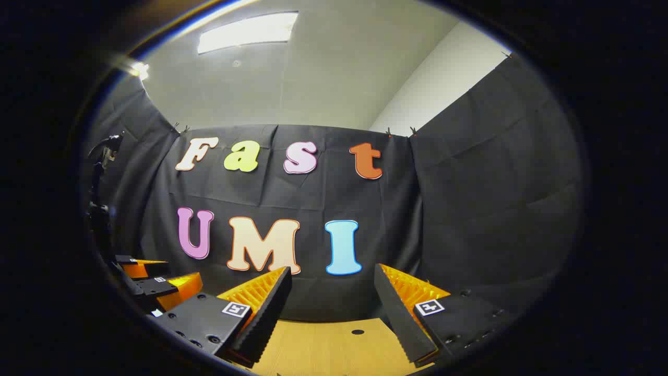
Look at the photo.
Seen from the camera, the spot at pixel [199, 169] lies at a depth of 0.765 meters.
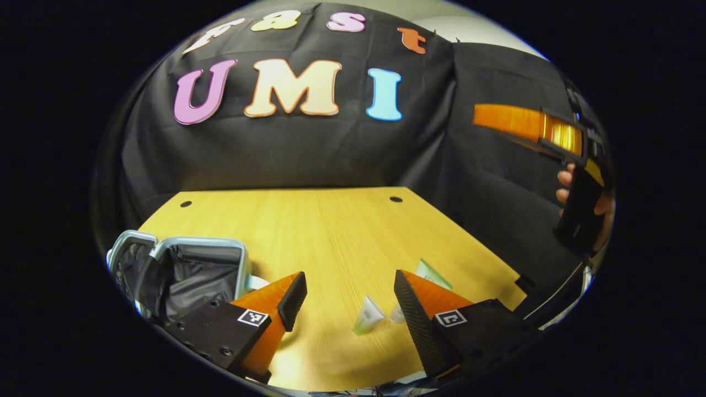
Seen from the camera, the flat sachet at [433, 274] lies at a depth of 0.157 meters.
